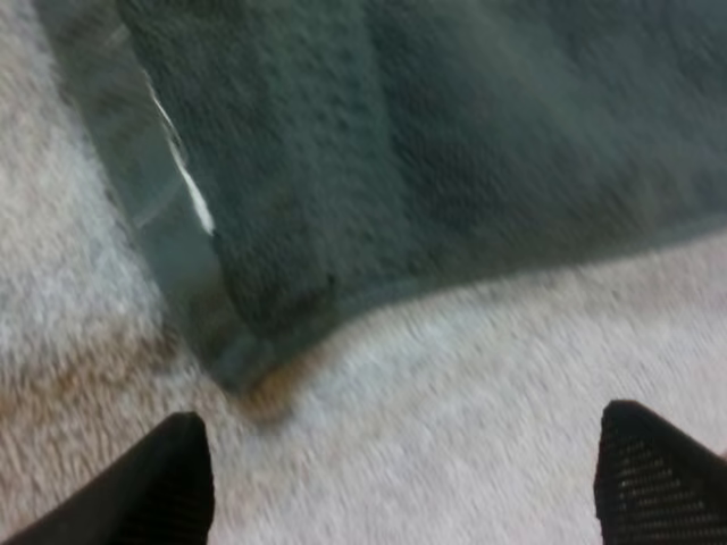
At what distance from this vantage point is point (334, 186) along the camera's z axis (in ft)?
0.573

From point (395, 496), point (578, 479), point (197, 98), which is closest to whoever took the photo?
point (197, 98)

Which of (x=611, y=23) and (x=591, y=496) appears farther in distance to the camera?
(x=591, y=496)

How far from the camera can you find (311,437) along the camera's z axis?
0.606 ft

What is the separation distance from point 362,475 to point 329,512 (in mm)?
13

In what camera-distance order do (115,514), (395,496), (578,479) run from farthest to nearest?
(578,479) → (395,496) → (115,514)

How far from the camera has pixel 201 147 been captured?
0.157 m

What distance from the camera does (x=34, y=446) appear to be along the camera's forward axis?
0.500 ft

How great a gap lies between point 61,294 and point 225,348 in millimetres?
38

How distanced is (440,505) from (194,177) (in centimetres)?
12.0

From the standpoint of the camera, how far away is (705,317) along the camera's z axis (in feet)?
0.853

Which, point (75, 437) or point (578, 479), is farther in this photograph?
point (578, 479)

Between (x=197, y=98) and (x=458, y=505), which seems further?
(x=458, y=505)

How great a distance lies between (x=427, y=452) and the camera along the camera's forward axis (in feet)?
0.669

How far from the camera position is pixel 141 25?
14.9 cm

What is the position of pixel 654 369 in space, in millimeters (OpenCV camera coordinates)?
(99, 30, 249)

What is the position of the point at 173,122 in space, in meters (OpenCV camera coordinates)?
(-0.045, -0.036, 0.154)

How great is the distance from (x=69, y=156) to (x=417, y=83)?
8.8cm

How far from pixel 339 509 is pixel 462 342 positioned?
0.059m

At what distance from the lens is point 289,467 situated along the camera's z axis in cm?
18.2

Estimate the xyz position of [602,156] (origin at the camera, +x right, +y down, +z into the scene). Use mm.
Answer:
(71, -41, 220)

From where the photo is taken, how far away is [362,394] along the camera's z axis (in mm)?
191

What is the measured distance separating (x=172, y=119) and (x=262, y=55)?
0.026 m
